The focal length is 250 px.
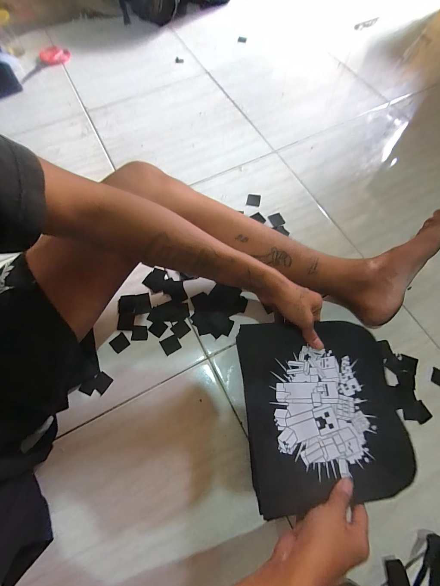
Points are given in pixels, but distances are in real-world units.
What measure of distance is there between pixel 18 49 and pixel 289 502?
1378 millimetres

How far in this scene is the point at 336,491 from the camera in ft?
1.106

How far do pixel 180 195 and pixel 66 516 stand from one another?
532 millimetres

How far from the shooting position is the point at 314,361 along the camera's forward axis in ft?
1.360

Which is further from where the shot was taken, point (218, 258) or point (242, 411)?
point (242, 411)

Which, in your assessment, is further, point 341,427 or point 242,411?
point 242,411

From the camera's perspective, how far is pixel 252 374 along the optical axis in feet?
1.333

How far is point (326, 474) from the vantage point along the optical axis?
355 mm

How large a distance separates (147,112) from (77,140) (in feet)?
0.713

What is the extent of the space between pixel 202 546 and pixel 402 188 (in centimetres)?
86.0

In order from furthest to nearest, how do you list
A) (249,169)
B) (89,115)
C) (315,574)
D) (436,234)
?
1. (89,115)
2. (249,169)
3. (436,234)
4. (315,574)

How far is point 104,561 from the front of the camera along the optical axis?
0.377 m

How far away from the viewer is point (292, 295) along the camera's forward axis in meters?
0.364

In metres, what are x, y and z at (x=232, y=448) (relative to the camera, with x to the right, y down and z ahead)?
(0.021, 0.262, 0.428)

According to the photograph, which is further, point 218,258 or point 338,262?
point 338,262

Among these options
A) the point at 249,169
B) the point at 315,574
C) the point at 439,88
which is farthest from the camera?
the point at 439,88

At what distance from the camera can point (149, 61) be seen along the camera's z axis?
2.848 ft

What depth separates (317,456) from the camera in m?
0.366

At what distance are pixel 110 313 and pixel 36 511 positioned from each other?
12.69 inches

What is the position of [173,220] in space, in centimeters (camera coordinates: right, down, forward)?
(-5.8, -9.1, 32.0)

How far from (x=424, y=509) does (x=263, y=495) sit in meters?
0.272

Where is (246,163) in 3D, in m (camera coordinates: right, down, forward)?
(0.071, -0.344, 0.675)

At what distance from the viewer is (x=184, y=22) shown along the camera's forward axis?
961 millimetres
